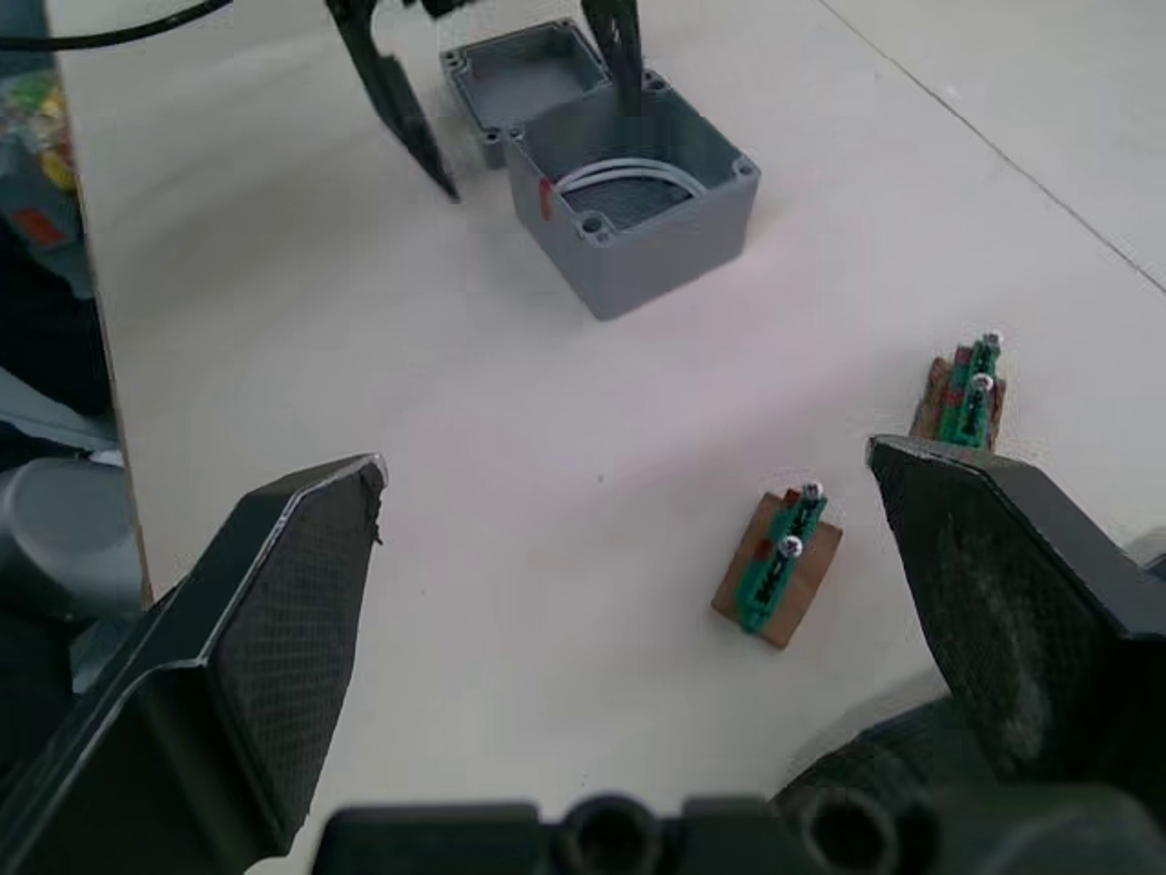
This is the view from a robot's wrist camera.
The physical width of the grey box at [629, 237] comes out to 3.3in.
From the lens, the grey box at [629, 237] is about 9.7in away.
